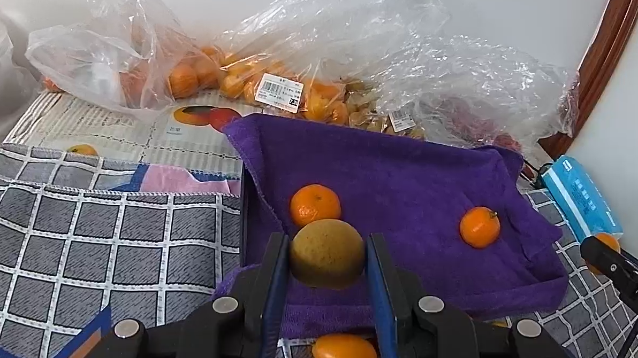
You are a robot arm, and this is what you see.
Operator: Grasp planning: width of the dull yellowish-brown round fruit located at 327,251 (millimeters)? Use a full sentence.
Robot: Side to side, the width of the dull yellowish-brown round fruit located at 327,251 is about 25 mm.
Operator: Which is the more faraway one, the dull yellowish-brown round fruit located at 327,251 or the purple towel located at 407,189? Use a full sentence.
Robot: Comparing how far the dull yellowish-brown round fruit located at 327,251 and the purple towel located at 407,189 are from the camera, the farther is the purple towel.
Operator: need distance the dull yellowish-brown round fruit located at 327,251 to the purple towel located at 407,189
Give it in millimeters. Use a full sentence.
Robot: The dull yellowish-brown round fruit located at 327,251 and the purple towel located at 407,189 are 264 mm apart.
